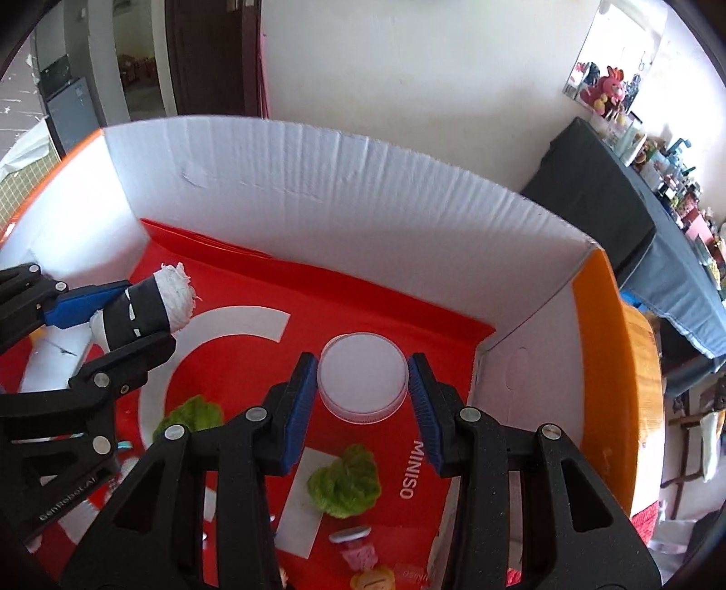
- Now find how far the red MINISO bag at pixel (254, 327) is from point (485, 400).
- The distance is about 14.5 centimeters.
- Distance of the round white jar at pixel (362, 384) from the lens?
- Roughly 10.7 centimeters from the viewpoint.
